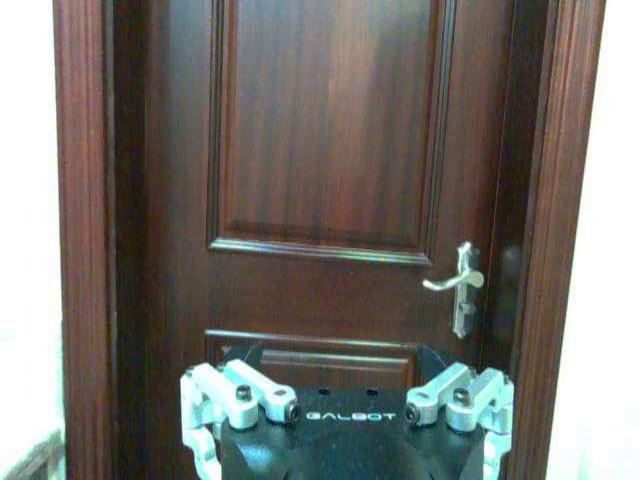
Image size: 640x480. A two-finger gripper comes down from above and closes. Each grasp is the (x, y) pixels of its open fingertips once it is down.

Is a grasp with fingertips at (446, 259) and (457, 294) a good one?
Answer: Yes

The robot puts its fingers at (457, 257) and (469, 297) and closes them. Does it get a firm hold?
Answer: Yes

